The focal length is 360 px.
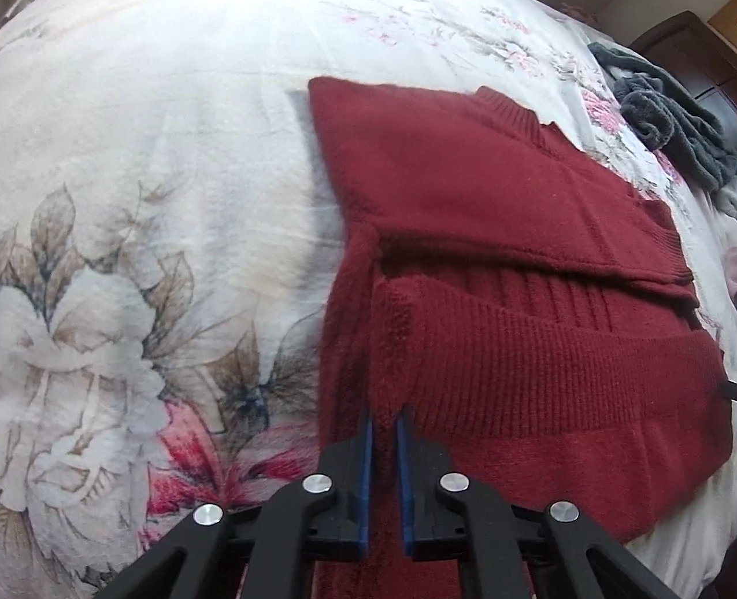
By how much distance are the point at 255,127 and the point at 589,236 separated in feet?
0.889

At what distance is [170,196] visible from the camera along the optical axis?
0.164 m

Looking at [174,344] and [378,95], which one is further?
[378,95]

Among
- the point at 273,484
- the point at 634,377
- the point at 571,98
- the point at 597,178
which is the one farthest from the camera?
the point at 571,98

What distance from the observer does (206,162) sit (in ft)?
0.594

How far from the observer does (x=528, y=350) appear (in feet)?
0.627

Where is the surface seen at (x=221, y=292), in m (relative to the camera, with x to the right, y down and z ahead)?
(-0.066, -0.004, 0.151)

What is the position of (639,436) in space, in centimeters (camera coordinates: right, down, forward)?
(20.6, 10.1, 19.6)

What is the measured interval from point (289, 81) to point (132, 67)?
146 millimetres

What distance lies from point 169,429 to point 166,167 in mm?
142

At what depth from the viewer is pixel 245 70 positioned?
245 millimetres

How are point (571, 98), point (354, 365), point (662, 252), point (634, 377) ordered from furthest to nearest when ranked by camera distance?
point (571, 98) > point (662, 252) > point (634, 377) > point (354, 365)

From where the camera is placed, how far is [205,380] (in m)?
0.132

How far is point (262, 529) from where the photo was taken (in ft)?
0.188

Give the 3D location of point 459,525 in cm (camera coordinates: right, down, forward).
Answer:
(1.9, 4.8, 6.2)

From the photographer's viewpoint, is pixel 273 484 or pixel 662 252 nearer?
pixel 273 484

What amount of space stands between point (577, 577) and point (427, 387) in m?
0.126

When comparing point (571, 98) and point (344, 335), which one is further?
point (571, 98)

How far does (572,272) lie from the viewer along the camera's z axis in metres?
0.234

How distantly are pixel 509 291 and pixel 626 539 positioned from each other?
0.693 feet

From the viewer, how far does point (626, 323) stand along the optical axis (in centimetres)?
23.9

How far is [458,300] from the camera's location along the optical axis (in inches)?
7.47

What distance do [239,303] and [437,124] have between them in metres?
0.209
